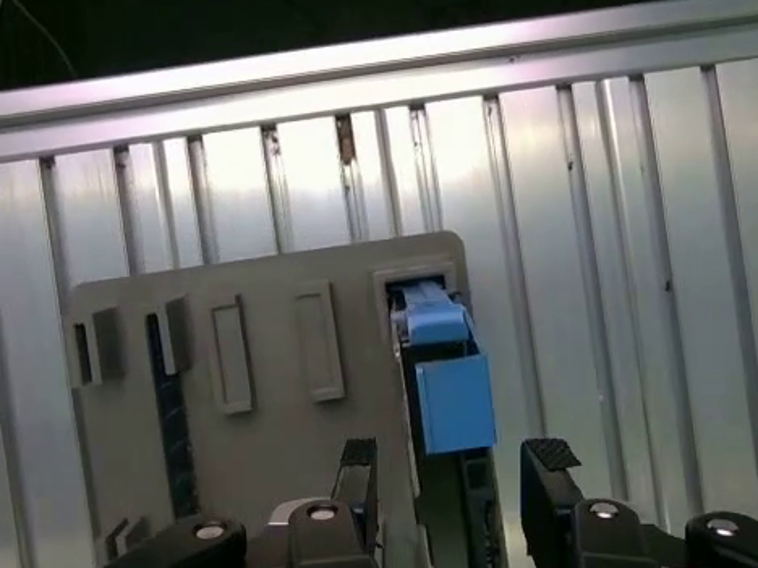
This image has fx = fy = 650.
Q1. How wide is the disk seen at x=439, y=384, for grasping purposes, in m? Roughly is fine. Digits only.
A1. 0.02

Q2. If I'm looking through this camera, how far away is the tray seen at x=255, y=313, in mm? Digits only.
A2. 332

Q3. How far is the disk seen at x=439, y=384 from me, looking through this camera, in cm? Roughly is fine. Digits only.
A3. 18

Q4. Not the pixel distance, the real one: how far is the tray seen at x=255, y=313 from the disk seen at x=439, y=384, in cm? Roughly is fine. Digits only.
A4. 17

